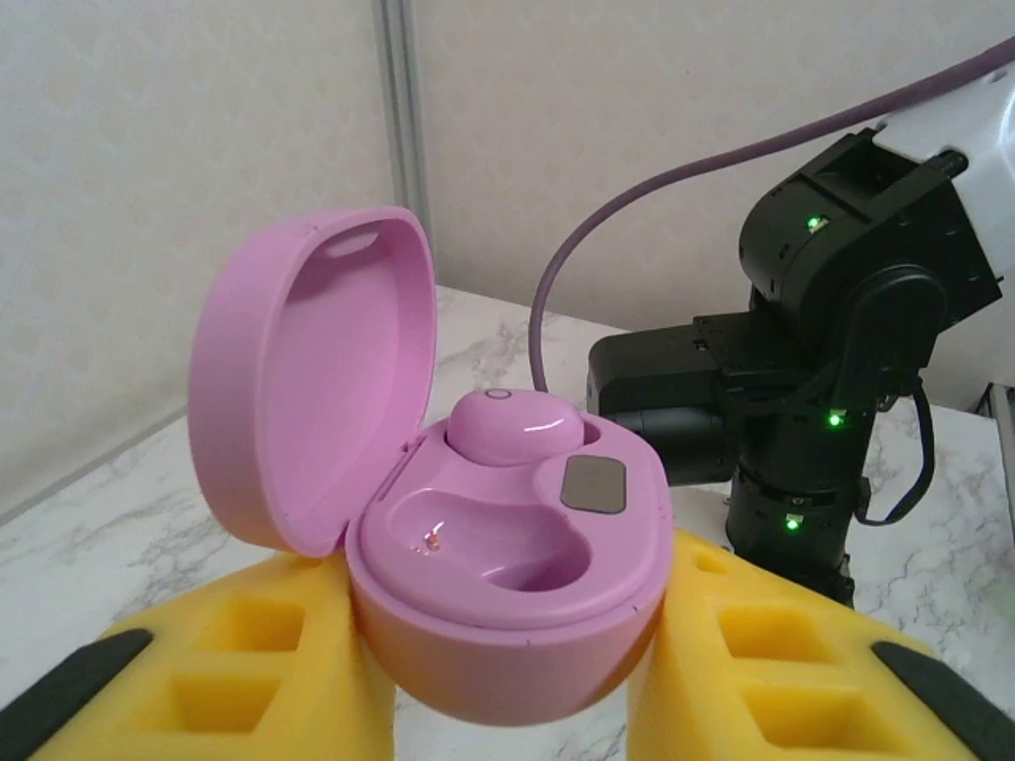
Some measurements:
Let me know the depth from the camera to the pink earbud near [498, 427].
9.1 centimetres
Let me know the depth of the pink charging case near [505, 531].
7.8 centimetres
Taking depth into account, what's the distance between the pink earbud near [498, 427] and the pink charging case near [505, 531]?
1.8 centimetres
